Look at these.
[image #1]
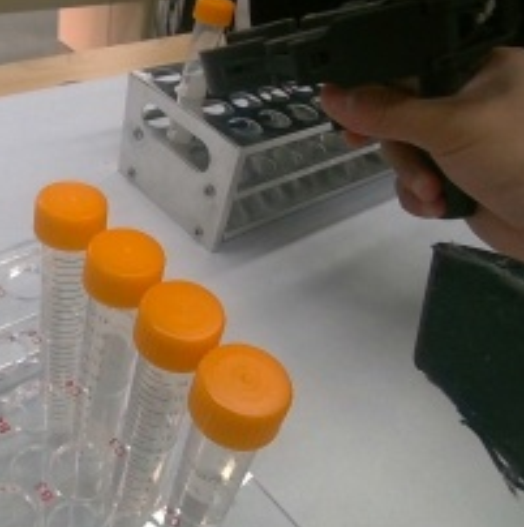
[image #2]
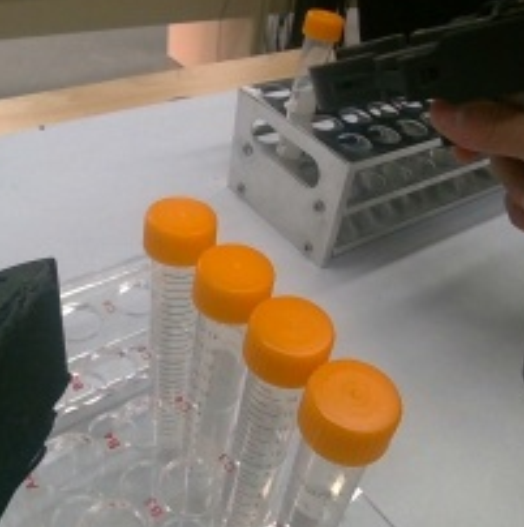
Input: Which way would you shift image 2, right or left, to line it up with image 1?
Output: Left
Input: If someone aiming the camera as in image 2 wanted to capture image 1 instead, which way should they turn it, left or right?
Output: Right
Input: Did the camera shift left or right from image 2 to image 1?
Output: Right
